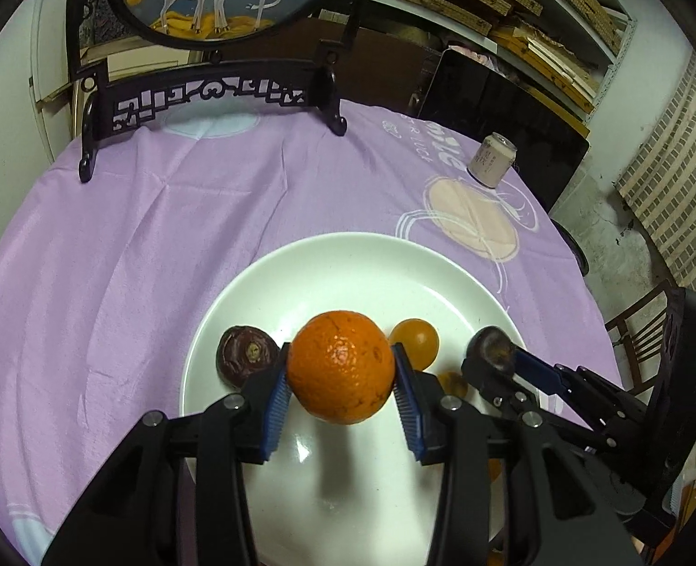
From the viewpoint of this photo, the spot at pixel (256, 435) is 0.066 m away.
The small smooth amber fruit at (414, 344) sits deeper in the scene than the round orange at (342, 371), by 0.088 m.
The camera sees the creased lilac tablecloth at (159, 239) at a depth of 0.199 m.
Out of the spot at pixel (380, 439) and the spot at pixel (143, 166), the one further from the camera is the spot at pixel (143, 166).
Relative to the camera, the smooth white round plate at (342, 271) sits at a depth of 0.214 m.
